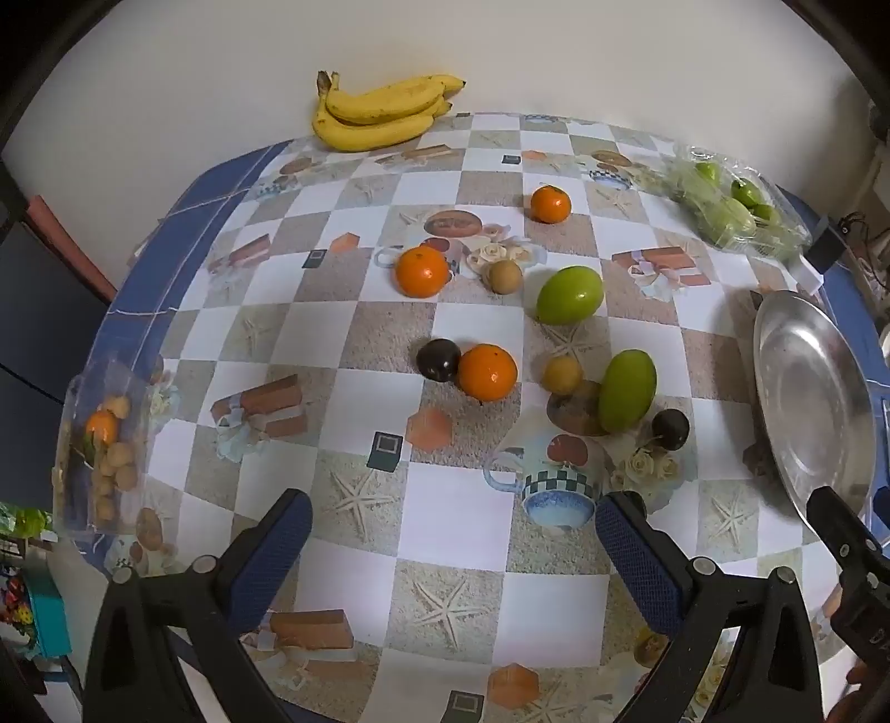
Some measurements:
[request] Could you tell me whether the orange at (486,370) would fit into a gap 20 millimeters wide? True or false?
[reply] False.
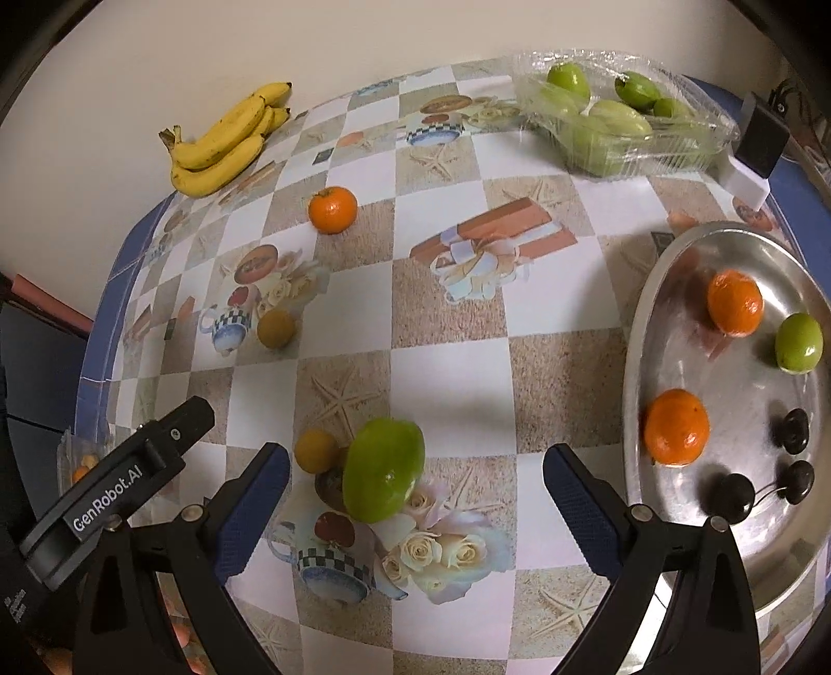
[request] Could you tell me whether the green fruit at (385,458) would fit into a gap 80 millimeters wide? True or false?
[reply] True.
